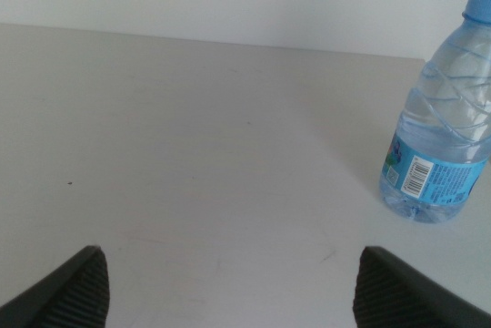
How much does the wrist need to advance for the fingertips to be even with the bottle at (450, 126) (meters)? Round it. Tell me briefly.
Answer: 0.17 metres more.
For the next grasp on the bottle at (450, 126), shift left or shift right? Tell me briefly.
Answer: Confirmed: right.
